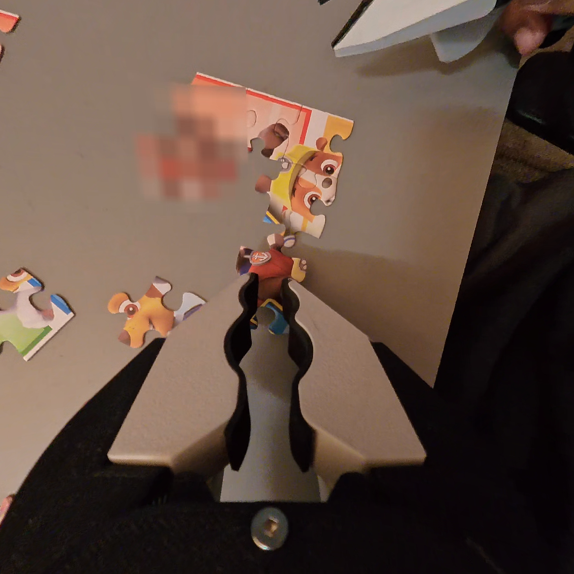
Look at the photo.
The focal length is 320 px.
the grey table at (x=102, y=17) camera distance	8 in.
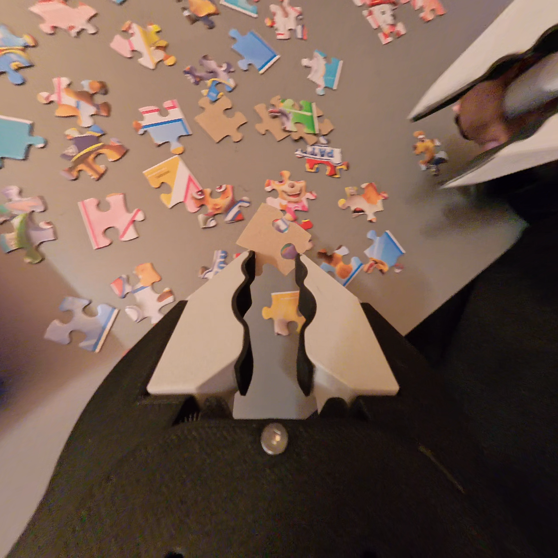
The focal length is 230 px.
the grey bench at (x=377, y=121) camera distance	10 in.
